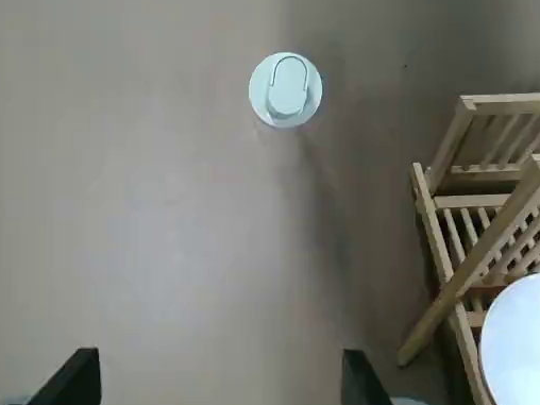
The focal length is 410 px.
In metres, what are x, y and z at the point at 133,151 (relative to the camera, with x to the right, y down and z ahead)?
(-0.188, -0.070, 0.560)

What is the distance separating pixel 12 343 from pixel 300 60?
593mm

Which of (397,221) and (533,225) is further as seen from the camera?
(397,221)

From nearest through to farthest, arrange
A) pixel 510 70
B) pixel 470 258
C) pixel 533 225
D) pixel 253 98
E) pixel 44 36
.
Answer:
pixel 253 98 < pixel 533 225 < pixel 470 258 < pixel 44 36 < pixel 510 70

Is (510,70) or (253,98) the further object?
(510,70)

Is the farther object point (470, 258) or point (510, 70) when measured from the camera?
point (510, 70)

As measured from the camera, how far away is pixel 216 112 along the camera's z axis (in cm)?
55.7

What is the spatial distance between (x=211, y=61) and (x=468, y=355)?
0.463m

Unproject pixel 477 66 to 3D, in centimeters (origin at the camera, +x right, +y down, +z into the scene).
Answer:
(27.2, -17.8, 56.3)

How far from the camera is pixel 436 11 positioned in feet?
1.806

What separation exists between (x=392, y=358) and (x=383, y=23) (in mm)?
473

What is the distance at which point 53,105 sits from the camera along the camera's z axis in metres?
0.545

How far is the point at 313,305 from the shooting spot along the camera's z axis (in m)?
0.604

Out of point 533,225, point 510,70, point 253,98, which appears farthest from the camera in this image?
point 510,70

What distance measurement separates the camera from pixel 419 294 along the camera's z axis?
0.609 metres

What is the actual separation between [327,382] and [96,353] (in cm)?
55.5

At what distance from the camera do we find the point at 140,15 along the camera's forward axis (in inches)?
21.01

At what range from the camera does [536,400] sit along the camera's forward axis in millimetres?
408

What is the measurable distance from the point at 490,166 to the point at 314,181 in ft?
0.737

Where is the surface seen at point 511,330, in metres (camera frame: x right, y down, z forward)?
(0.249, 0.132, 0.431)

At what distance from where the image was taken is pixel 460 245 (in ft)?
1.790

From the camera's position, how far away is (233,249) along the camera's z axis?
586 millimetres

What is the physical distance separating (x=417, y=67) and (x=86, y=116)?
445mm
